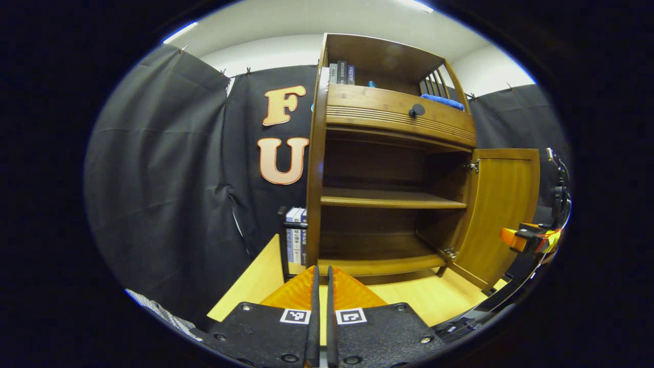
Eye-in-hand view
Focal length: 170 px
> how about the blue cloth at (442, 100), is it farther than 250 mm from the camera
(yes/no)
yes
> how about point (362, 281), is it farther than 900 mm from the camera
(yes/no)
no
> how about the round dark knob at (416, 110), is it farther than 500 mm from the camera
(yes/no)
no
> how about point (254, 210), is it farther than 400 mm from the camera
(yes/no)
yes
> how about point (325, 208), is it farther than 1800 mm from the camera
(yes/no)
no
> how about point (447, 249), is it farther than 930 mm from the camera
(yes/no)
no
